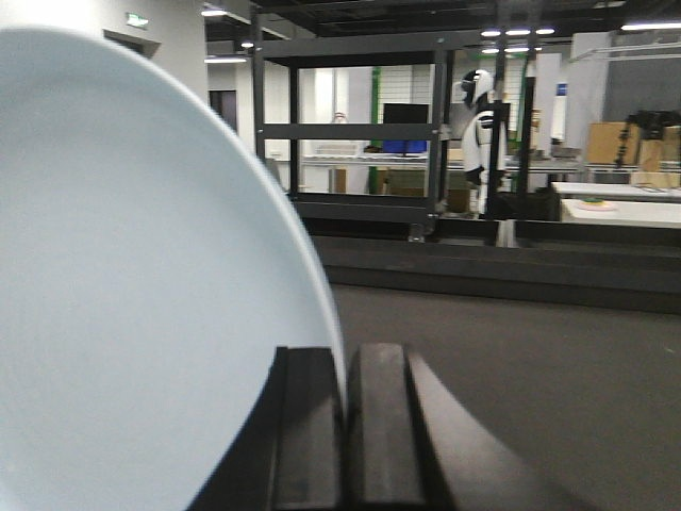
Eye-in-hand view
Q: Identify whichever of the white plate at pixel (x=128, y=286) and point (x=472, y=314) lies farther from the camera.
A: point (x=472, y=314)
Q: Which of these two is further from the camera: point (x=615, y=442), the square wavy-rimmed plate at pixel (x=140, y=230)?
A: not in this picture
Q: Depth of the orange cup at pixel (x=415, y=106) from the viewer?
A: orange cup not visible
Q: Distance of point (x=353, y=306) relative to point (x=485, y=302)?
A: 26.5 cm
